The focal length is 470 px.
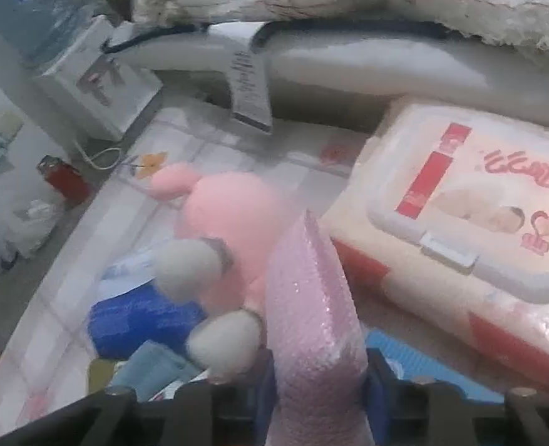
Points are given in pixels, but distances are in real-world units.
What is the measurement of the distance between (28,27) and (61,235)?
658mm

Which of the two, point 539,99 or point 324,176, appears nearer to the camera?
point 539,99

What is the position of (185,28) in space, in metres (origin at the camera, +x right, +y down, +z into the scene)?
(-0.082, -0.175, 0.393)

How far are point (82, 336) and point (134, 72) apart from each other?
1267 millimetres

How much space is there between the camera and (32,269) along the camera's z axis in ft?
4.492

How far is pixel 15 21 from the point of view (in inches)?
46.53

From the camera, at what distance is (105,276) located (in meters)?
0.326

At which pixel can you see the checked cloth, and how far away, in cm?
(188, 151), 42.7 cm

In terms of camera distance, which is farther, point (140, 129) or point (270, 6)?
point (140, 129)

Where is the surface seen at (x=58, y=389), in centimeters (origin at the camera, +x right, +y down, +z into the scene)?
(-19.0, 14.0, 35.8)

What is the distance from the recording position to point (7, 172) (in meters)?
1.444

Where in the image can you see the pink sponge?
(313,318)

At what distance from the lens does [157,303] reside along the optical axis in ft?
0.936

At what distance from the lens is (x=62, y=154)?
5.104ft

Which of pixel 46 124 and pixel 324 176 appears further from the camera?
pixel 46 124

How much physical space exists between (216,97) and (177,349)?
0.263 m

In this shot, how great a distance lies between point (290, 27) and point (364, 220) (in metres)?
0.158

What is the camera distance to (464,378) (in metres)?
0.190

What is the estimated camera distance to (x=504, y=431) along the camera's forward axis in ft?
0.262
